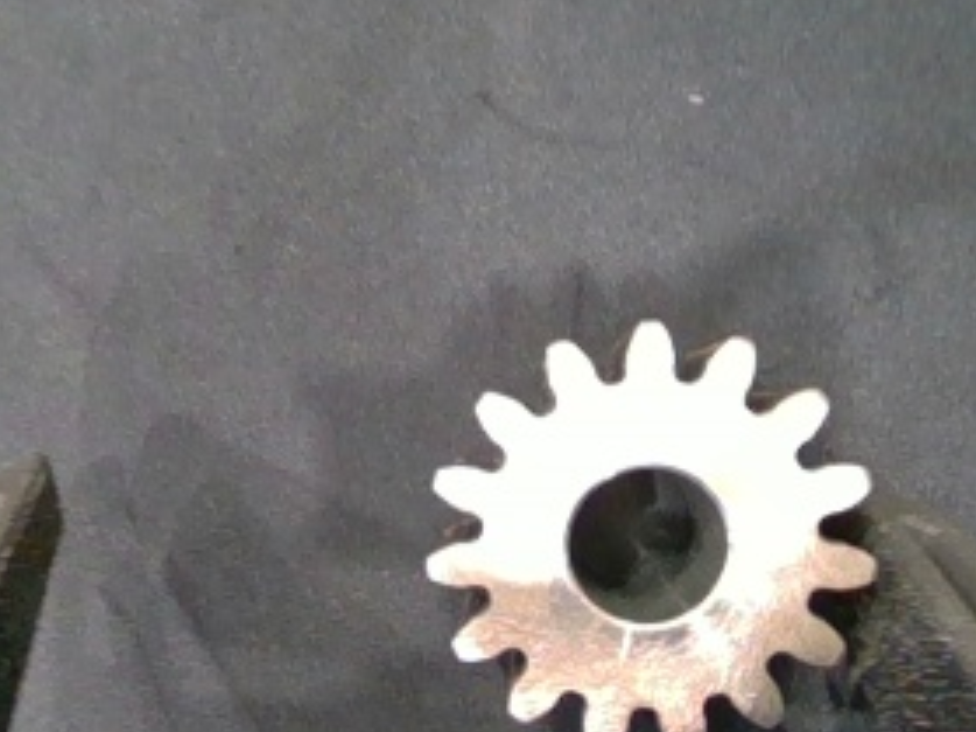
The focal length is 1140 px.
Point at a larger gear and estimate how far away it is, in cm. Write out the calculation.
Location: (652, 632)
Endpoints: (645, 704), (660, 322)
Size in pixels = √((660 - 645)² + (704 - 322)²) = 382 px
True size ≈ 3.9 cm
Depth = focal length × true size / size in pixels = 1140 × 3.9 / 382 = 11.6 cm
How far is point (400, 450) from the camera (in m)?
0.137
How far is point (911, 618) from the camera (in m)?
0.102
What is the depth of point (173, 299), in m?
0.139
